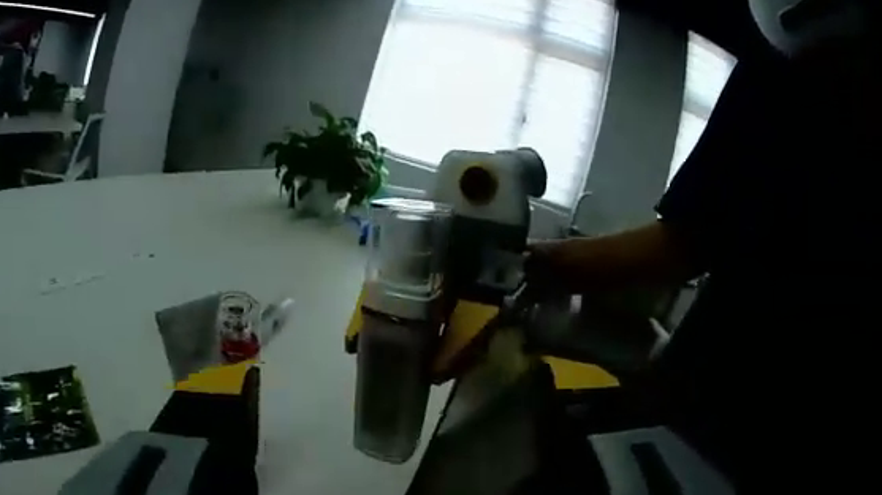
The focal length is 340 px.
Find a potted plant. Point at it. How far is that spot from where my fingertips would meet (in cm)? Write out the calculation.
Where the fingertips would meet: at (390, 341), depth: about 12.4 cm
Potted plant: at (325, 165), depth: about 102.6 cm
Ahead = object depth - fingertip depth = 102.6 - 12.4 = 90.2 cm
Right of the fingertips: about -22.2 cm
Down from the fingertips: about -19.7 cm
Straight-line distance = sqrt(ahead^2 + right^2 + down^2) = sqrt(90.2^2 + (-22.2)^2 + (-19.7)^2) = 95.0 cm
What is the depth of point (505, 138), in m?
2.388
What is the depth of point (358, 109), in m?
2.674
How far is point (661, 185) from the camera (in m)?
1.984
